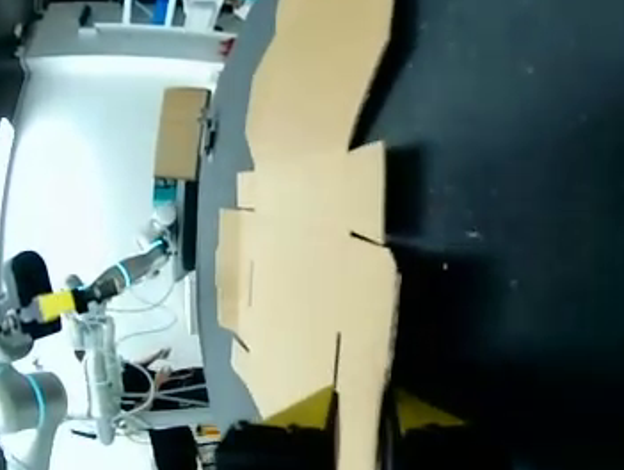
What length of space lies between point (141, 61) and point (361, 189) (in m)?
3.694

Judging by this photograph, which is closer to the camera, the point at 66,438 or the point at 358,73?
the point at 358,73

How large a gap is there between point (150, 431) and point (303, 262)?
2.005 meters

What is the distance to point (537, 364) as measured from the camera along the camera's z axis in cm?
8.1

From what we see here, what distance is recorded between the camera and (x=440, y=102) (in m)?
0.121

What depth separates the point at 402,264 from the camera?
13.9cm

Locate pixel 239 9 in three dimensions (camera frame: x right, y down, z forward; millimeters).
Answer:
(-714, -2007, 2868)

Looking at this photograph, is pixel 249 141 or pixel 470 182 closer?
pixel 470 182

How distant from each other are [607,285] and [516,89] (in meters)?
0.061

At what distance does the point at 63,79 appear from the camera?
2.816m

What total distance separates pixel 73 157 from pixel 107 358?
2194 millimetres

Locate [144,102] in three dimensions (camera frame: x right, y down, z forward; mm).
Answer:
(-1620, -1250, 3140)

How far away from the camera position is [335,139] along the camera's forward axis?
187 millimetres

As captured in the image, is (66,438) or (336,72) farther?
(66,438)

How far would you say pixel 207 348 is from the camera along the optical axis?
693mm

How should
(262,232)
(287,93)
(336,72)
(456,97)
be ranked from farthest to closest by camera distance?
(262,232) > (287,93) > (336,72) > (456,97)

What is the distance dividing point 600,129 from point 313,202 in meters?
0.160

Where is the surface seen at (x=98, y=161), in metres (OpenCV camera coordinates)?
(-1.955, -0.670, 2.941)

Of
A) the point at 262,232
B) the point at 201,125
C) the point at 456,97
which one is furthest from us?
the point at 201,125

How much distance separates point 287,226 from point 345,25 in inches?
5.33

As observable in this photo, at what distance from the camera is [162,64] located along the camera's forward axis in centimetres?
312.6

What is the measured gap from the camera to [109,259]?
2923mm

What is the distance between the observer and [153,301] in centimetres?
300.1
